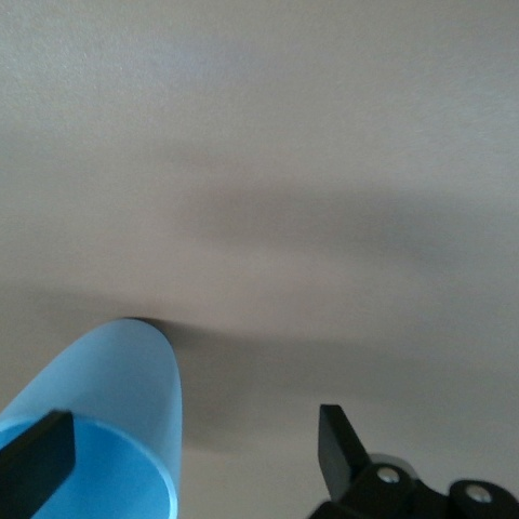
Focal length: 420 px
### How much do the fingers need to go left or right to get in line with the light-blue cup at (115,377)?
My estimate is 3.6 centimetres left.

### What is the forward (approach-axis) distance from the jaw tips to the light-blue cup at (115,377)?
1.2 centimetres forward.

